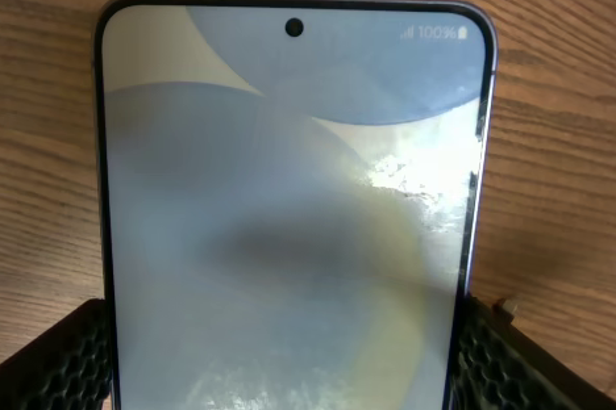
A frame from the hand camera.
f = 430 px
sideways and up-down end effector shift to the phone at (294, 200):
Right by 0.6cm; up by 3.0cm.
distance from camera to the phone at (294, 200):
8.6cm.
